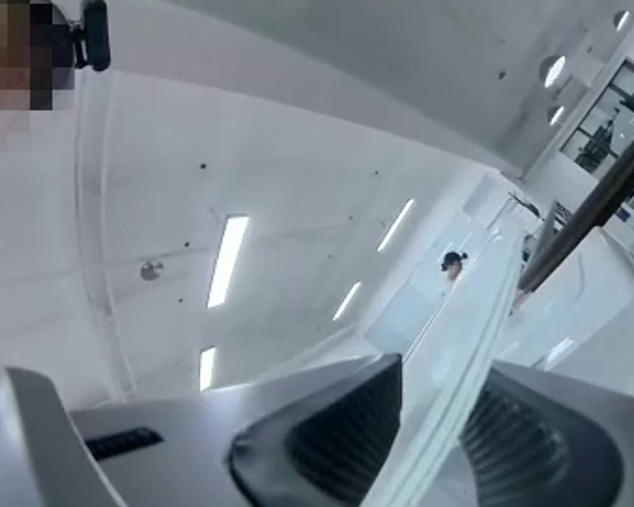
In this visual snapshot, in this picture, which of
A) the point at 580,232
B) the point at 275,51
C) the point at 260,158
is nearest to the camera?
the point at 580,232

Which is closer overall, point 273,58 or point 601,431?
point 601,431

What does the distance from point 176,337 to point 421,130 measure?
3.73m

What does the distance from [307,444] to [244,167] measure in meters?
2.80

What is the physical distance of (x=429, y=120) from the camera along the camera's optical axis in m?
1.80

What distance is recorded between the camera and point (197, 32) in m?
0.79

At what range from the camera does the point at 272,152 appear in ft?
8.82

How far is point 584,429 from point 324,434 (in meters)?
0.07

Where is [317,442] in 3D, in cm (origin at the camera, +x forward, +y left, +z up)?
(7.3, 0.3, -5.0)

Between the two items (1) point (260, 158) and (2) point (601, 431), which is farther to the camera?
(1) point (260, 158)

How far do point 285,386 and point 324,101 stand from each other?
1383 millimetres

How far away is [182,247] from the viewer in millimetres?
2903

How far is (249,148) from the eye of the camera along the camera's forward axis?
2.54 meters

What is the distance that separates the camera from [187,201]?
2596 millimetres

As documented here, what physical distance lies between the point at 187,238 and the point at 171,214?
13.39 inches

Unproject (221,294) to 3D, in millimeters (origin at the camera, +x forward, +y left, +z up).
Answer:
(2947, 941, -402)

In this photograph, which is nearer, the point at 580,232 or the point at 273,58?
the point at 580,232

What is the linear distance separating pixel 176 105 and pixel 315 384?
240.7 cm

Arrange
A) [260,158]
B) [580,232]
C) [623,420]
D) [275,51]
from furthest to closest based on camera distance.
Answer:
[260,158], [275,51], [580,232], [623,420]

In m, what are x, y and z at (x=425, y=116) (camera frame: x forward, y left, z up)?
(1.745, -0.709, 0.969)

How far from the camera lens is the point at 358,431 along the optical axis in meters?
0.09

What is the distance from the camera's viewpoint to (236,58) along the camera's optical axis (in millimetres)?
919

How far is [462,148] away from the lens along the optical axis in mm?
2446
